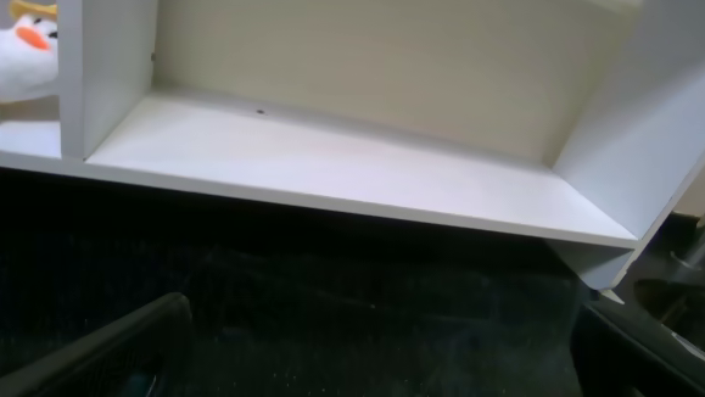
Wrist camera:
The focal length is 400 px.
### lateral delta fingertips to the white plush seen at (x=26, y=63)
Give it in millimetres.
left by 236

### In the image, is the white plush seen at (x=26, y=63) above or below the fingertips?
above

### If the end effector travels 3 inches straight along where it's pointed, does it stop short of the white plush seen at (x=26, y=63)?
yes

